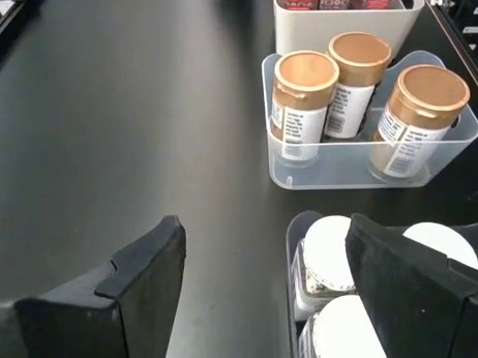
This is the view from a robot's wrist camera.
- From the camera's point of view, does the tan lid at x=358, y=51 need to move closer or farther to get to the round white cap at x=436, y=235?
- Closer
- To get the round white cap at x=436, y=235 over to the red-capped jar at x=298, y=1, would it have to move closer to the camera or farther from the camera?
- Farther
- camera frame: the location of the round white cap at x=436, y=235 relative to the tan-lid jar at x=305, y=68, as left/right, up/down, forward/back distances? No need to be exact.
- Right: 0.06 m; down: 0.14 m; back: 0.10 m
- Is a finger opening of 0.08 m too small for the tan lid? Return a boolean.
- False
- Which side of the red-capped jar at x=298, y=1 is the round white cap at x=436, y=235 on in the image, left or right?
- Right
